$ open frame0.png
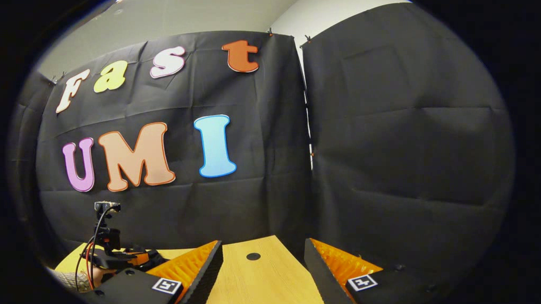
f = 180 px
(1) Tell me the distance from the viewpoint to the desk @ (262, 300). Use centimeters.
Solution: It's about 29.4 centimeters away.
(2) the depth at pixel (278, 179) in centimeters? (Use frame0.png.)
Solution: I'd say 80.1 centimeters.
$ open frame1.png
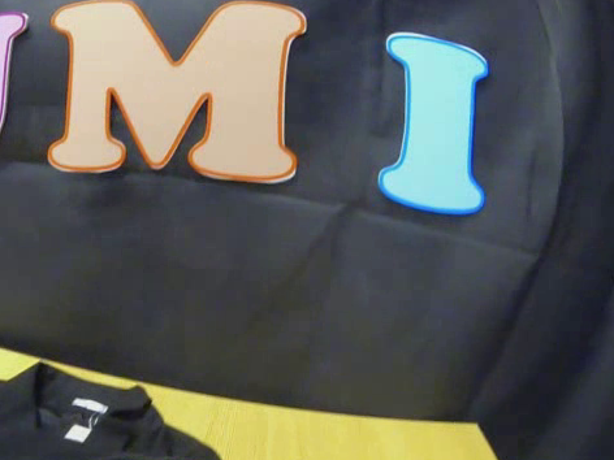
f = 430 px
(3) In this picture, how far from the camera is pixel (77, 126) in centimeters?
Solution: Roughly 54.4 centimeters from the viewpoint.
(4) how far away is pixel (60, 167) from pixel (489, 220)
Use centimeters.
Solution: That's roughly 64.7 centimeters.
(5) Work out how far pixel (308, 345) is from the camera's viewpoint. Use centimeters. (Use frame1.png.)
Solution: Around 62.3 centimeters.
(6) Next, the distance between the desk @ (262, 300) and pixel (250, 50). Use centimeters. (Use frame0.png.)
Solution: 125.0 centimeters or so.
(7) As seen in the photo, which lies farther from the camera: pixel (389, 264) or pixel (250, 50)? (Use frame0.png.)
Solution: It would be pixel (250, 50).
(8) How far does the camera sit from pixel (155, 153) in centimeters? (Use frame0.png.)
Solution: 62.8 centimeters or so.
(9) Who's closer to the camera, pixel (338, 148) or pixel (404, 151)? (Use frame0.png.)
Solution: Closer: pixel (404, 151)
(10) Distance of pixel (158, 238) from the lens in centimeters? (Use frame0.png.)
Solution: 56.9 centimeters, roughly.
